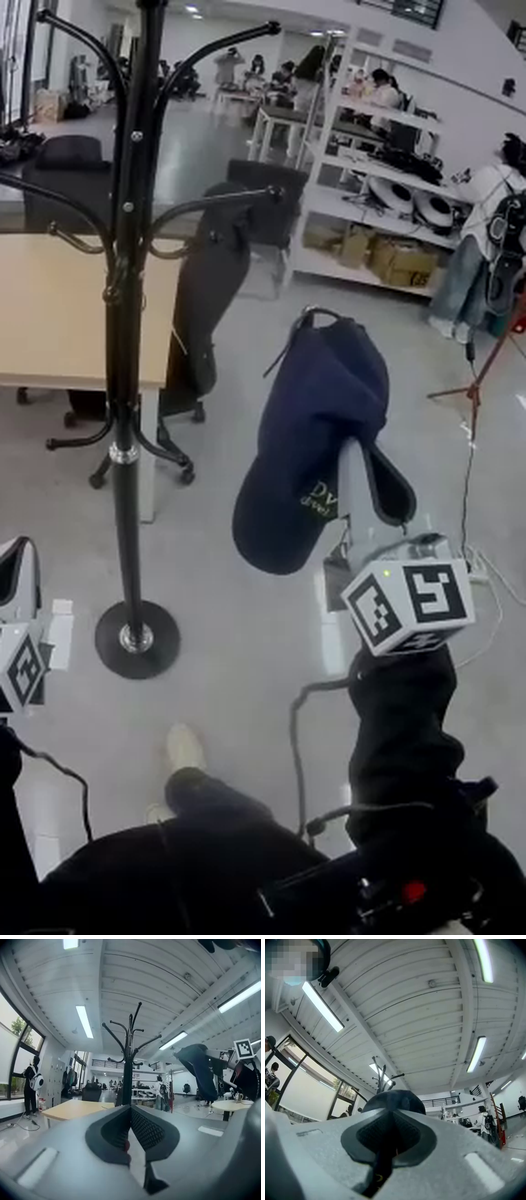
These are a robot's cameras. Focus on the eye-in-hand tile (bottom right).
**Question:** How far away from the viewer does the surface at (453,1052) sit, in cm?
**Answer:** It's 171.7 cm away.

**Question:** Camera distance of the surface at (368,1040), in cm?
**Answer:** About 146.9 cm from the camera.

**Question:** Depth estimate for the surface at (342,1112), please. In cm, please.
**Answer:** Roughly 243.4 cm from the viewpoint.

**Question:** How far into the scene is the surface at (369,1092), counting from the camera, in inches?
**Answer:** Roughly 148.5 in from the viewpoint.

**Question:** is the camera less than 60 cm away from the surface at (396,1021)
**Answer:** no

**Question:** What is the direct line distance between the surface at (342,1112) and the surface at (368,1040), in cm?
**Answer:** It's about 292.0 cm.

